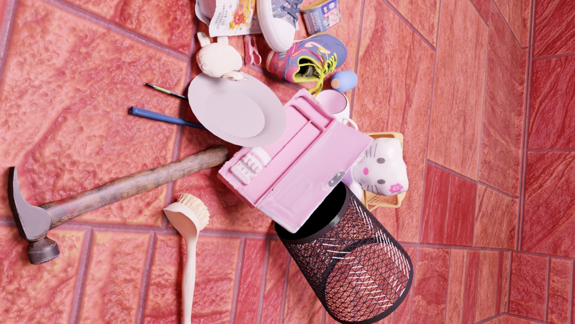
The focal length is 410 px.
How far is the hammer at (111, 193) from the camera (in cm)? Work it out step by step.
Edge pixels: (8, 180), (228, 158)
Real size across the line of sight ≈ 32.3 cm
Size in pixels = sqrt((228 - 8)^2 + (180 - 158)^2) = 221 px
Depth = focal length * real size / size in pixels = 410 * 32.3 / 221 = 59.9 cm
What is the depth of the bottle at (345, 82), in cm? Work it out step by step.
Edge pixels: (330, 81), (357, 81)
Real size across the line of sight ≈ 6.2 cm
Size in pixels = 357 - 330 = 27 px
Depth = focal length * real size / size in pixels = 410 * 6.2 / 27 = 94.1 cm
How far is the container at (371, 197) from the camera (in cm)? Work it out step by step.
Edge pixels: (381, 132), (384, 207)
Real size across the line of sight ≈ 18.6 cm
Size in pixels = sqrt((384 - 381)^2 + (207 - 132)^2) = 75 px
Depth = focal length * real size / size in pixels = 410 * 18.6 / 75 = 101.7 cm
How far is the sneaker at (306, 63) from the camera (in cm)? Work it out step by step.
Edge pixels: (327, 32), (286, 82)
Real size across the line of sight ≈ 13.3 cm
Size in pixels = sqrt((327 - 286)^2 + (82 - 32)^2) = 65 px
Depth = focal length * real size / size in pixels = 410 * 13.3 / 65 = 83.9 cm
